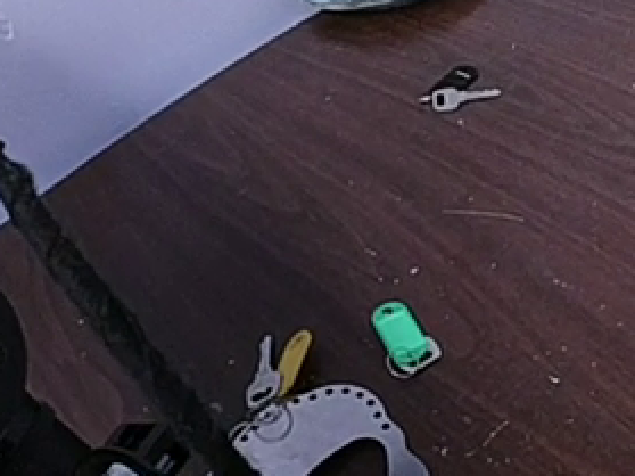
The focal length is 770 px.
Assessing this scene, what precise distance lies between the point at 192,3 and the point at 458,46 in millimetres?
296

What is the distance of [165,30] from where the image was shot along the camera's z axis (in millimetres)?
783

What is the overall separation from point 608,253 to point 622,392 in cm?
10.0

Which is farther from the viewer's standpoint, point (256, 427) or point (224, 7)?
point (224, 7)

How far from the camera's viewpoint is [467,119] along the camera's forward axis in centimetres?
57.3

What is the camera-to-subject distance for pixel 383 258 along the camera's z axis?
0.49 m

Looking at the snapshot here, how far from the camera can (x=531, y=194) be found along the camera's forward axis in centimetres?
49.6

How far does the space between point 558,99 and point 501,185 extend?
105 millimetres

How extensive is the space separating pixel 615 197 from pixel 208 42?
49.7 centimetres

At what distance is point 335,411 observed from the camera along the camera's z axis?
415 millimetres

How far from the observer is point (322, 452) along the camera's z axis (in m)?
0.40

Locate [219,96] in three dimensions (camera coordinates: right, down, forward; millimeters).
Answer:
(-92, -133, 719)

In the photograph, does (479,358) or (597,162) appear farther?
(597,162)

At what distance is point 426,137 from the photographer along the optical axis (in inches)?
22.52

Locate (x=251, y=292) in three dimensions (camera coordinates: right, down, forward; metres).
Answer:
(-0.044, 0.036, 0.510)

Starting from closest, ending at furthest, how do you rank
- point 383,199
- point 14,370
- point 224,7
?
point 14,370, point 383,199, point 224,7

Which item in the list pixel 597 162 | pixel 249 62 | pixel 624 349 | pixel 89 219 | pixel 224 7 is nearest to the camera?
pixel 624 349

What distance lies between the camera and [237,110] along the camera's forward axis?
68.9 centimetres

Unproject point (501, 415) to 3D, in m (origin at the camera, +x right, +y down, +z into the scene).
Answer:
(0.095, 0.091, 0.383)

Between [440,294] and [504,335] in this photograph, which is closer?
[504,335]

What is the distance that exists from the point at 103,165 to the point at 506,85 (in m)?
0.36

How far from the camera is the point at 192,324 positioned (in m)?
0.51

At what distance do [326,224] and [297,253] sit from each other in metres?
0.03
